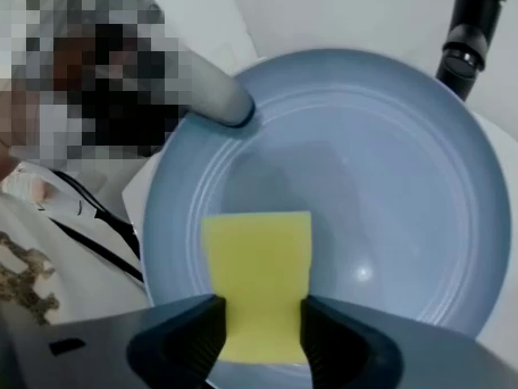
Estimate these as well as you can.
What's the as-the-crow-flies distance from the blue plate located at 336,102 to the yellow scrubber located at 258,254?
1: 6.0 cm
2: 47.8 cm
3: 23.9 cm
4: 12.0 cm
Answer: 4
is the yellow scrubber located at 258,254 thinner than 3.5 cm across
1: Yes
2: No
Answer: 2
